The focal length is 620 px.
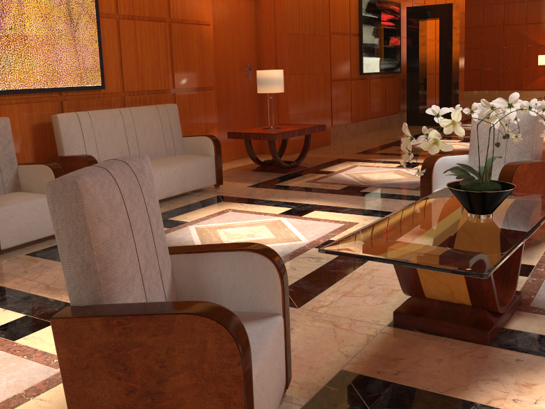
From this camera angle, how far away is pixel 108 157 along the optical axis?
593 cm

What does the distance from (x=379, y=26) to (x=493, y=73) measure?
12.8m

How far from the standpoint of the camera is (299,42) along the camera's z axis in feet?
30.1

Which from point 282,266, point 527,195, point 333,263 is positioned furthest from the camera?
point 333,263

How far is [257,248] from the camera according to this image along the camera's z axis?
2.34 m

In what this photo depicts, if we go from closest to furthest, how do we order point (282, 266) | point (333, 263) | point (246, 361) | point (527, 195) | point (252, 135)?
point (246, 361), point (282, 266), point (527, 195), point (333, 263), point (252, 135)

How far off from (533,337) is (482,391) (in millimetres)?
605

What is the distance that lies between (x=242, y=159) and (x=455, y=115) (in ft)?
20.1

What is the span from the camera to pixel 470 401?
2342 mm

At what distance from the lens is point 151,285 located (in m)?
2.12

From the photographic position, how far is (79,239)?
1.84 meters

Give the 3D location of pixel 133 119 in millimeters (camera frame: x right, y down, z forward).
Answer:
(-1405, -853, 6212)

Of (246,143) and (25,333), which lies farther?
(246,143)

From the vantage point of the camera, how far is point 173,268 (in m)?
2.37

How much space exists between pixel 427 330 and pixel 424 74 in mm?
10977

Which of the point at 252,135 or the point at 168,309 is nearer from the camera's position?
the point at 168,309

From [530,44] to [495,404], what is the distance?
2248cm

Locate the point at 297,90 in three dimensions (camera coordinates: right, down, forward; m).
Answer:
(0.37, -1.73, 9.22)

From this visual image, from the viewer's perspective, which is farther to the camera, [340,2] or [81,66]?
[340,2]

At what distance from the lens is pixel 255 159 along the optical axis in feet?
25.3

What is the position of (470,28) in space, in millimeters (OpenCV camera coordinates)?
(7589, -6706, 23027)

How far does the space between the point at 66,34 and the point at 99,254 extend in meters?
4.50

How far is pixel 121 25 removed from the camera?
639 centimetres
